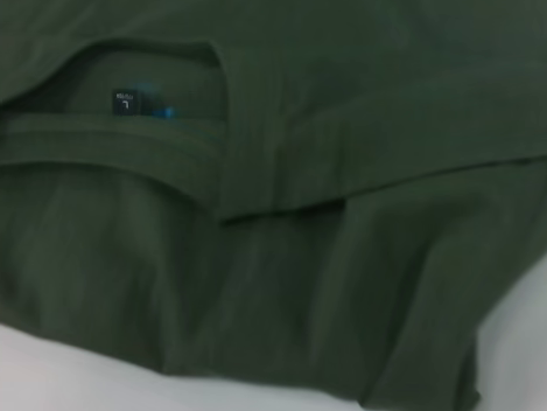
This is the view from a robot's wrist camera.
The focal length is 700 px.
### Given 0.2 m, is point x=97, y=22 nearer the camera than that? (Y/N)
N

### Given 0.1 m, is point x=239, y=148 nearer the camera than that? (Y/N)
N

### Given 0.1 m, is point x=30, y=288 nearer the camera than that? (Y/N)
N

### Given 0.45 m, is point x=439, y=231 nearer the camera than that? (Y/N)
Y

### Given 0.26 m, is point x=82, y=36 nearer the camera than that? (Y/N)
N

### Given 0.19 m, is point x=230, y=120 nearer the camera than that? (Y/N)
N

